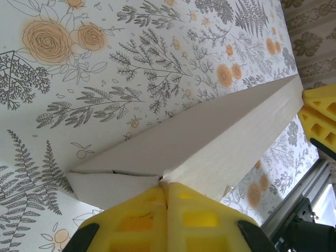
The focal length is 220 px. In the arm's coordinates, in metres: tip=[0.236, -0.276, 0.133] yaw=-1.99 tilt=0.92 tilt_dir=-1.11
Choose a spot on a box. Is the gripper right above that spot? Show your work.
Box: pixel (218, 134)
Where the gripper would land: (119, 189)
Gap right in the image ≈ 0.040 m
Gap up in the image ≈ 0.030 m
Image right, in the arm's axes = (cos(yaw), sin(yaw)) = (cos(-1.99), sin(-1.99)) = (-0.407, -0.913)
Image up, in the arm's axes = (-sin(yaw), cos(yaw)) = (0.913, -0.407)
Move = gap right * image right + gap up * image up = 0.040 * (-0.407, -0.913) + 0.030 * (0.913, -0.407) = (0.011, -0.049) m
New position = tip + move = (0.236, -0.276) + (0.011, -0.049) = (0.247, -0.325) m
Distance to move = sqrt(0.011^2 + (-0.049)^2) = 0.050 m
Lined up (within 0.02 m)? 0.050 >= 0.02, so no
